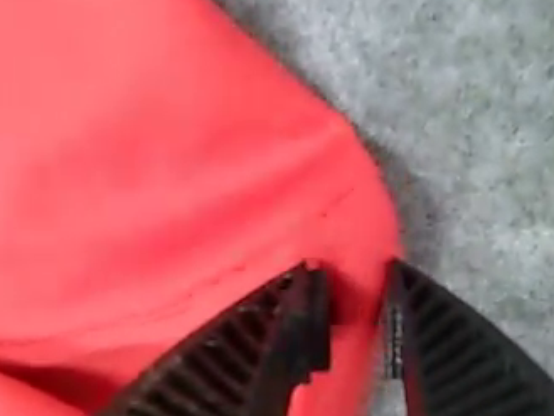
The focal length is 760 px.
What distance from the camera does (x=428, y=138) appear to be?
12.6 cm

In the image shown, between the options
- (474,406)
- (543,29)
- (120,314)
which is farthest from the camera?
(120,314)

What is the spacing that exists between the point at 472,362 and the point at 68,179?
73 millimetres

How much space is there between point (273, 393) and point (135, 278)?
0.128 feet

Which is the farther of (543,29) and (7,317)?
(7,317)

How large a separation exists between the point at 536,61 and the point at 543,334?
0.050m

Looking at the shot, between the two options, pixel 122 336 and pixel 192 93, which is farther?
pixel 122 336

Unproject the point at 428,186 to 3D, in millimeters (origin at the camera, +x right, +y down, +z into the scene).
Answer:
(26, -4, 129)

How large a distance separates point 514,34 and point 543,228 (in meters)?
0.034

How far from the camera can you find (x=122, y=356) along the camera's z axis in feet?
0.477

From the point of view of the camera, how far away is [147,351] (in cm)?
14.4

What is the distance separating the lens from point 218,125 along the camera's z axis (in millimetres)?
125

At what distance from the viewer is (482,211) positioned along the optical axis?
130 millimetres

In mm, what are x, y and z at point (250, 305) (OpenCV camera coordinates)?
(-4, 15, 118)

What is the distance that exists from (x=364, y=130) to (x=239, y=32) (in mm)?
26

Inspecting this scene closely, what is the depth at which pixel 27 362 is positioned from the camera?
0.490 feet

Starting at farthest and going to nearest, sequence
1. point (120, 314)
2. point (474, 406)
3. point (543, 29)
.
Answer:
point (120, 314) → point (543, 29) → point (474, 406)

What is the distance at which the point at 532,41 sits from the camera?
0.387 ft

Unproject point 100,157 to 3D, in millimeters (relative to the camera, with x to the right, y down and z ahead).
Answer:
(-29, -8, 130)

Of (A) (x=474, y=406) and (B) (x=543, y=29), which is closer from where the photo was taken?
(A) (x=474, y=406)

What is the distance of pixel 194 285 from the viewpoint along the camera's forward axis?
13.8 centimetres

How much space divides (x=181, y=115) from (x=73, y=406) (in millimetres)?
65

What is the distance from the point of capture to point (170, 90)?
0.123 meters
